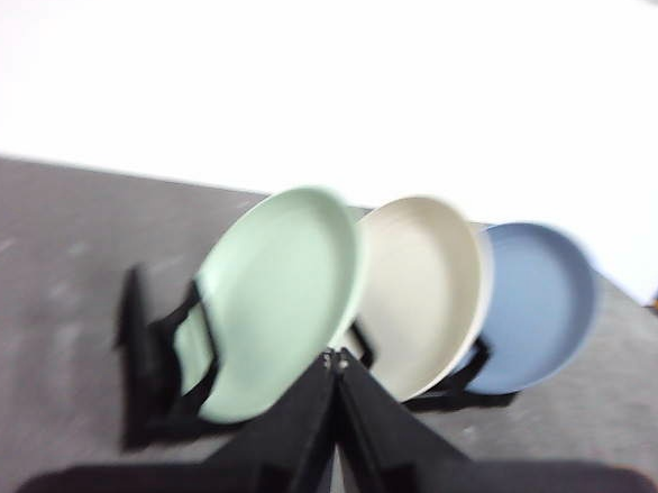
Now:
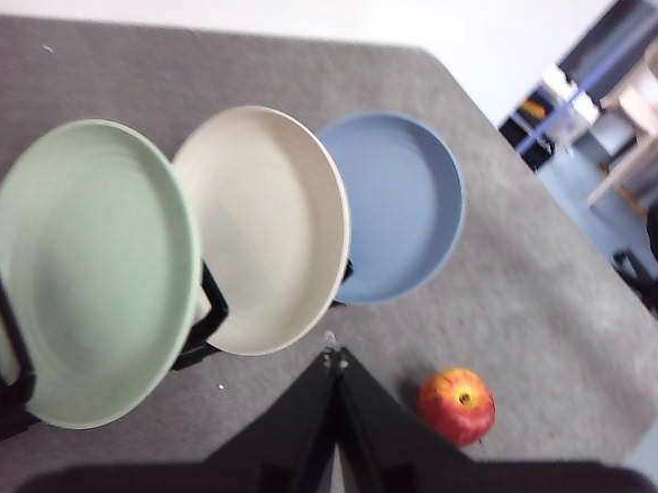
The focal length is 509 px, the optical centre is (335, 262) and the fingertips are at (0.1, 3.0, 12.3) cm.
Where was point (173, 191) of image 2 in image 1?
[348, 228]
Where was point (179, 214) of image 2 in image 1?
[350, 247]
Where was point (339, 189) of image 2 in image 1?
[478, 254]
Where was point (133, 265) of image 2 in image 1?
[303, 300]
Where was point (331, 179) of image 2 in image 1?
[472, 247]
